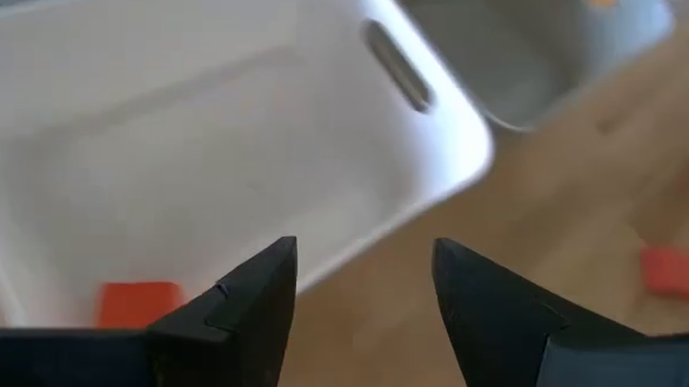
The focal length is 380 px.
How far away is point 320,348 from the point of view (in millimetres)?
196

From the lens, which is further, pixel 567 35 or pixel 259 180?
pixel 567 35

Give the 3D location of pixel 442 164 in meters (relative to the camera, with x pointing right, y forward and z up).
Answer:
(0.049, 0.192, 0.015)

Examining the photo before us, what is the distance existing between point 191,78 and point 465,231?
0.189 metres

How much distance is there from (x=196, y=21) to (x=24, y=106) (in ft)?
0.278

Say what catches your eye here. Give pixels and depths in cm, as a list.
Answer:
- red block (140,301): 15.3 cm

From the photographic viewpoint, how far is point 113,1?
14.9 centimetres

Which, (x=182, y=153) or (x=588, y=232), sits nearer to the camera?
(x=182, y=153)

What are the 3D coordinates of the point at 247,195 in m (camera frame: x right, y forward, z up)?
(-0.054, 0.211, -0.001)

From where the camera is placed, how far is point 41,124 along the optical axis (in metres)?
0.175

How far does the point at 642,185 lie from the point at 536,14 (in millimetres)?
162

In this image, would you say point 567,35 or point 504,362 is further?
point 567,35

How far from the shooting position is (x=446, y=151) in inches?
7.46

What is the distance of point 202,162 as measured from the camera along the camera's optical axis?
20.9 centimetres

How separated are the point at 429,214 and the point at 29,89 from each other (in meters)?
0.214

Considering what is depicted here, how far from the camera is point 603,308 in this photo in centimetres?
25.3

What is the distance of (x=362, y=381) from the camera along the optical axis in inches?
7.71

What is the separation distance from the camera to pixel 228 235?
201 millimetres
